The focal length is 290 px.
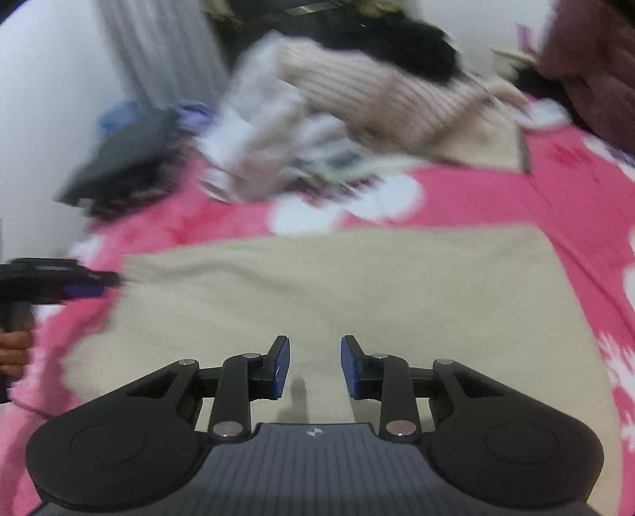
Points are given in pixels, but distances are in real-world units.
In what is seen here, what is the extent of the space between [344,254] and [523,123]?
1.473 ft

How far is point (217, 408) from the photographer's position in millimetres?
65

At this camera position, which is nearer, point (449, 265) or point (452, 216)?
point (449, 265)

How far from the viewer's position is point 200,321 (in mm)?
227

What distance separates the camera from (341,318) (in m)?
0.203

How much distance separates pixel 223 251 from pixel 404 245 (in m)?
0.158

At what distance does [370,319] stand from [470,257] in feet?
0.334

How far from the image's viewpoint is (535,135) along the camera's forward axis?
0.385 meters

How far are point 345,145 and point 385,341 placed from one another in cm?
27.6

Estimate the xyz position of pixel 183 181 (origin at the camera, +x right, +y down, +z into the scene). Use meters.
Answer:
(-0.267, -0.182, 0.536)

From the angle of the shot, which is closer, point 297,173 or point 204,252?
point 204,252

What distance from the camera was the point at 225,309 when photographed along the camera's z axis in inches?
8.97

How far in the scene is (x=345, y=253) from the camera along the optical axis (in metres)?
0.235

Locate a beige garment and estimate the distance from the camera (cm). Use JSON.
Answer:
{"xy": [337, 294], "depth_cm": 21.3}

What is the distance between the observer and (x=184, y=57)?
1.153 m

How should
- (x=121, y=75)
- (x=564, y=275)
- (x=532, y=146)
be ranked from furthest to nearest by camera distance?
(x=121, y=75) → (x=532, y=146) → (x=564, y=275)

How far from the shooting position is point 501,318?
18.2 centimetres

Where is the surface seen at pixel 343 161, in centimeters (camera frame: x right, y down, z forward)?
(3.8, -14.6, 37.5)
